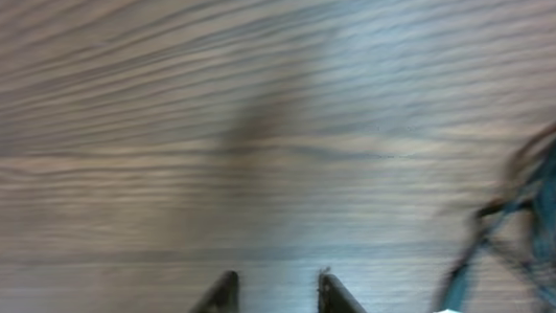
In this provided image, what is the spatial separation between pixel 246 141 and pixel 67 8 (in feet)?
0.43

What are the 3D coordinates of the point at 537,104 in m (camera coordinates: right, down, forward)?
(0.148, -0.030, 0.191)

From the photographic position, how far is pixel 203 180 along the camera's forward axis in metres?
0.22

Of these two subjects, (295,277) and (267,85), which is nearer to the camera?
(267,85)

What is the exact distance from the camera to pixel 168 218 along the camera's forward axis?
224 mm

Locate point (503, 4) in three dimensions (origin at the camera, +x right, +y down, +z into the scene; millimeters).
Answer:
(122, -82, 183)

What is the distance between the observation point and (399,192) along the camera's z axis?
207mm

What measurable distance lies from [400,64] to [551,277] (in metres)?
0.17

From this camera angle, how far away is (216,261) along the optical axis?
227 mm

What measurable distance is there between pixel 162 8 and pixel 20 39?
92 mm

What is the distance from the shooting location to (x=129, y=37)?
0.669ft

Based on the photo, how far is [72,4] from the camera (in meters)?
0.20

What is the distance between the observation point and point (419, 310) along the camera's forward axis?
22.2 centimetres

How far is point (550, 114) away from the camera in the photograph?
0.629ft

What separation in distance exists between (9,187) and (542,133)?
34.0 cm

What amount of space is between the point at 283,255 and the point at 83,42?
0.595 ft

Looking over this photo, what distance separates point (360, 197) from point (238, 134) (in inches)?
3.32

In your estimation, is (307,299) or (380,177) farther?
(307,299)

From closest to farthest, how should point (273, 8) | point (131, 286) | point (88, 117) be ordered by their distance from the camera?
1. point (273, 8)
2. point (88, 117)
3. point (131, 286)

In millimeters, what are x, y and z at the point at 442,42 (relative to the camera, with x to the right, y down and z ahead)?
(92, -63, 189)

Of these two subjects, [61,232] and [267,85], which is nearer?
[267,85]

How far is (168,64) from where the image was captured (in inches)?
8.06

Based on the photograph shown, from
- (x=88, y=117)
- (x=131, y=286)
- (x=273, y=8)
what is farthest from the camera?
(x=131, y=286)
